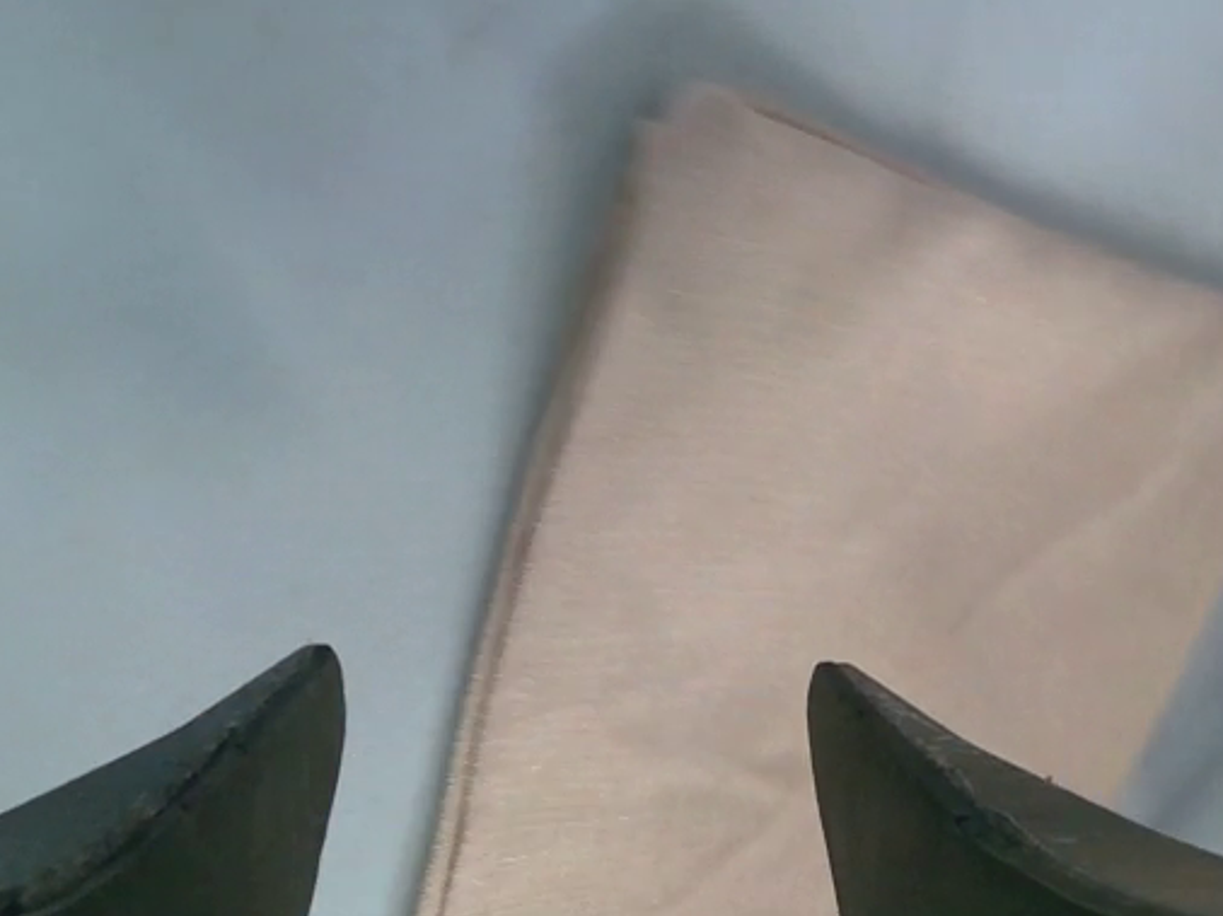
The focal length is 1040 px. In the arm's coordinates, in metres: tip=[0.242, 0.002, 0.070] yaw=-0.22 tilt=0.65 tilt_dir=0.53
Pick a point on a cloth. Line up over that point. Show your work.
Cloth: at (864, 610)
Where the gripper would land: (415, 528)
Error right in the image ≈ 0.122 m
Error up in the image ≈ -0.051 m
Image right, in the arm's axes = (cos(yaw), sin(yaw)) = (cos(-0.22), sin(-0.22)) = (0.976, -0.218)
Image up, in the arm's axes = (-sin(yaw), cos(yaw)) = (0.218, 0.976)
Move = error right × image right + error up × image up = 0.122 × (0.976, -0.218) + (-0.051) × (0.218, 0.976) = (0.108, -0.076) m
Target = tip + move = (0.242, 0.002) + (0.108, -0.076) = (0.350, -0.074) m
Length of the move = √(0.108² + (-0.076)²) = 0.132 m
Lined up to begin with (within 0.02 m)? 0.132 ≥ 0.02, so no
